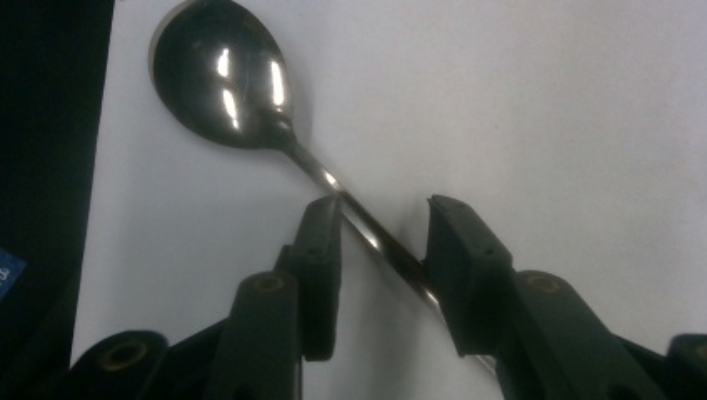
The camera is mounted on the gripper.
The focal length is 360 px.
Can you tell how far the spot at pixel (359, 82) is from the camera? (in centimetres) about 11.2 centimetres
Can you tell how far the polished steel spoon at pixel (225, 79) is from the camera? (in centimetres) about 8.9 centimetres
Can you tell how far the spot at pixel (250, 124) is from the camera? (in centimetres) about 9.0 centimetres
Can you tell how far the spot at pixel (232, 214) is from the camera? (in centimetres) about 11.1 centimetres
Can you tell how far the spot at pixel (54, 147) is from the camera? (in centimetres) about 11.0 centimetres
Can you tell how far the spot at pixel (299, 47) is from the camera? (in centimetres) about 11.1 centimetres
